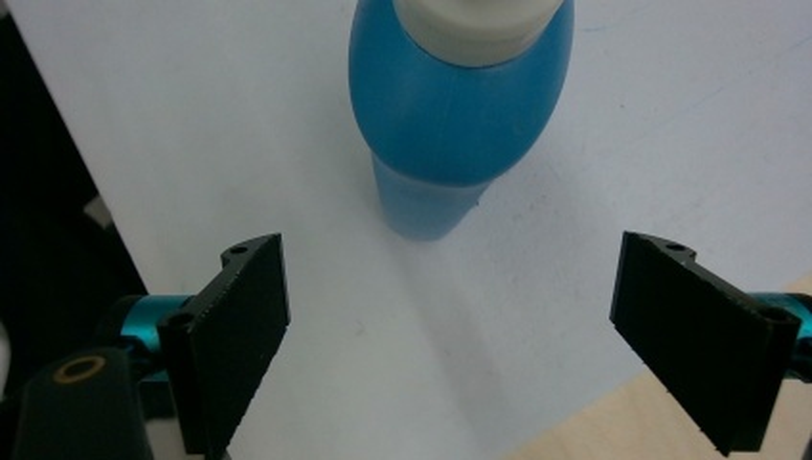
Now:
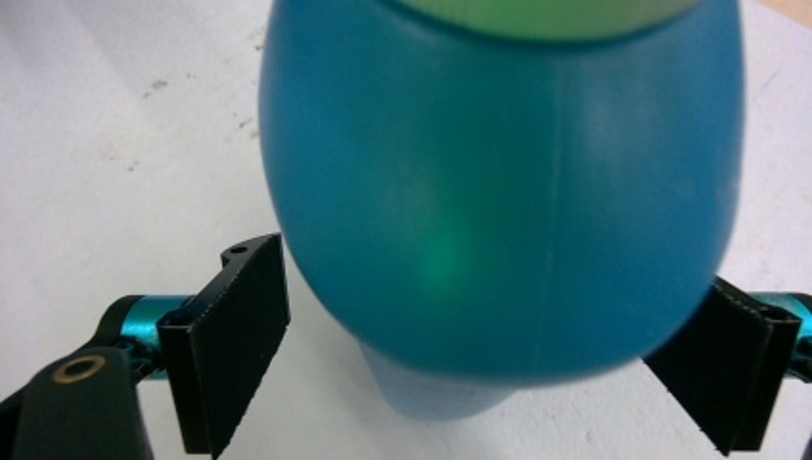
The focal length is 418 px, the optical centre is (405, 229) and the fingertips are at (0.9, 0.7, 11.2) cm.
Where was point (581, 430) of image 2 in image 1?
[511, 274]
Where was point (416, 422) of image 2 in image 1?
[410, 242]
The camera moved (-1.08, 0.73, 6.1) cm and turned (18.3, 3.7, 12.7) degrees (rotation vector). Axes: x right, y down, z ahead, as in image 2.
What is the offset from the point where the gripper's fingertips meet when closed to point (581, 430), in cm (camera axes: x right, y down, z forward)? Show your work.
In image 1: (511, 274)
Lens distortion: small
Corrected for the turn = (511, 274) rotated by (-18.3, -3.7, -12.7) degrees = (513, 392)
Parallax in x = 513 - 581 = -68 px
Pixels from centre = 513 - 405 = 108 px
Depth = (focal length * move right - pixels from centre * move ahead) / parallax = (418 * (-1.08) - 108 * 6.1) / (-68) = (-451.44 - 658.8) / (-68) = -1110.24 / (-68) = 16.3 cm
Right of the camera = (x - centre x) * depth / focal length = (581 - 405) * 16.3 / 418 = 6.9 cm
Down from the camera = (y - centre y) * depth / focal length = (430 - 229) * 16.3 / 418 = 7.8 cm
From the fingertips = (right, down, depth) - fingertips = (6.9, 7.8, 16.3) - (0.9, 0.7, 11.2) = (6.0, 7.1, 5.1) cm
Between the fingers? no
